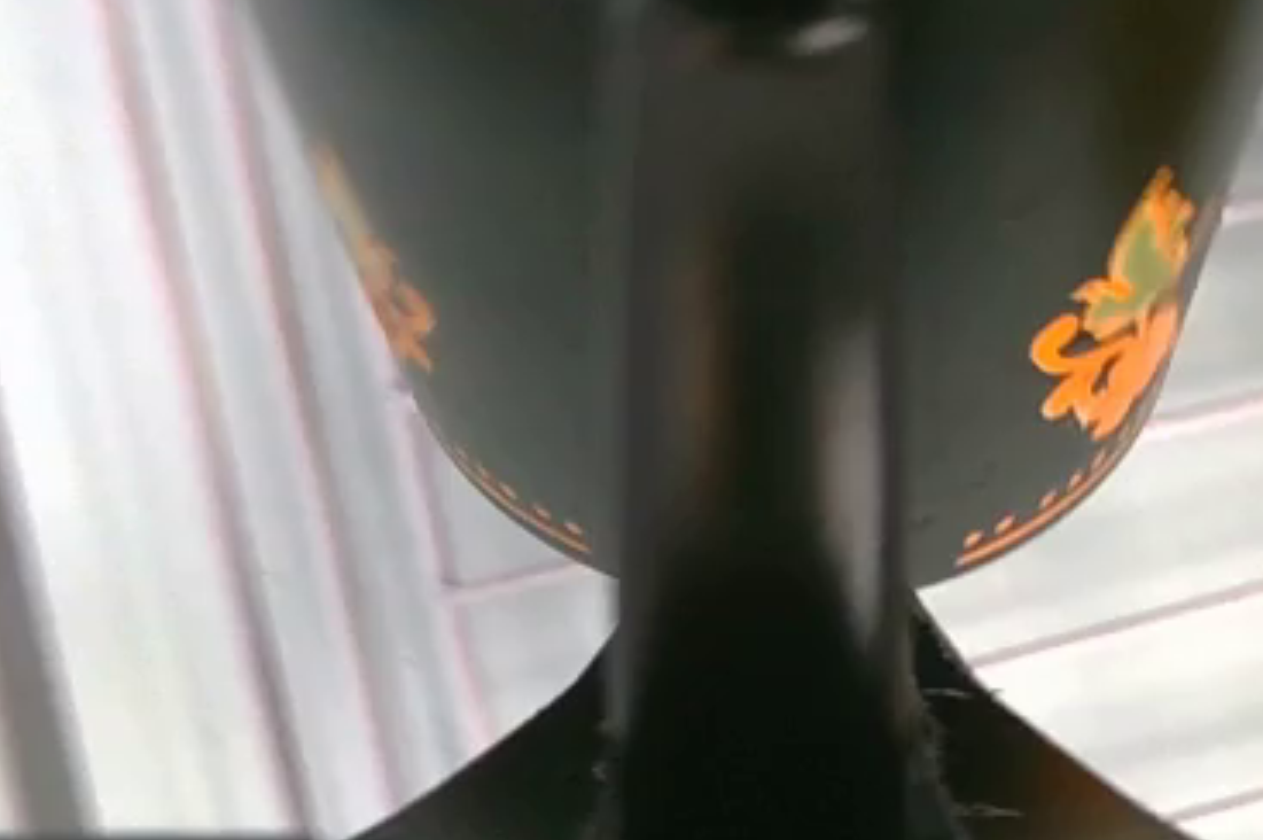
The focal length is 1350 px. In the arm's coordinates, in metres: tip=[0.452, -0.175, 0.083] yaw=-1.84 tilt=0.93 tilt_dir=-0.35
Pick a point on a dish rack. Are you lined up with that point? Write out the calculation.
Dish rack: at (39, 370)
Where the gripper would land if lowered vertically: (779, 610)
Gap right in the picture ≈ -0.108 m
Gap up in the picture ≈ 0.035 m
Picture right, in the arm's axes = (cos(yaw), sin(yaw)) = (cos(-1.84), sin(-1.84)) = (-0.266, -0.964)
Picture up, in the arm's axes = (-sin(yaw), cos(yaw)) = (0.964, -0.266)
Move = gap right × picture right + gap up × picture up = -0.108 × (-0.266, -0.964) + 0.035 × (0.964, -0.266) = (0.062, 0.095) m
New position = tip + move = (0.452, -0.175) + (0.062, 0.095) = (0.514, -0.080) m
Length of the move = √(0.062² + 0.095²) = 0.113 m
Lined up (within 0.02 m)? 0.113 ≥ 0.02, so no
